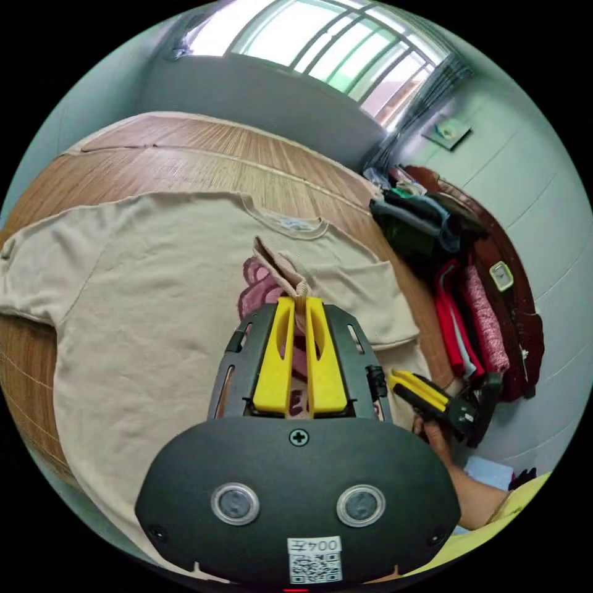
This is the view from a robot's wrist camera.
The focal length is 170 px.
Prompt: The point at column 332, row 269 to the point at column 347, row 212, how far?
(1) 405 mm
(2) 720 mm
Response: (1)

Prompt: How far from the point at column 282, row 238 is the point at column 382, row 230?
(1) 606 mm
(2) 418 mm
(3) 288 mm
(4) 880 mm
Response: (1)

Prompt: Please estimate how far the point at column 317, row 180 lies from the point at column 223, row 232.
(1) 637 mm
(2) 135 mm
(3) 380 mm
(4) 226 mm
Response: (1)

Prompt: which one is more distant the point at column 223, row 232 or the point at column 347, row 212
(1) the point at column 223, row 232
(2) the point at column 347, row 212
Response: (2)

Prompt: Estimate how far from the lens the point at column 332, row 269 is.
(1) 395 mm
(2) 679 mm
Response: (1)

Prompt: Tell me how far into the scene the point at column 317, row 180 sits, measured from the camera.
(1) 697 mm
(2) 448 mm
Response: (1)

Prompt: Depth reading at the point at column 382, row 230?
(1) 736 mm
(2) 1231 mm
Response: (1)

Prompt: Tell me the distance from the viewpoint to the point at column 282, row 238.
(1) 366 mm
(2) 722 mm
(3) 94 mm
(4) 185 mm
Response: (1)

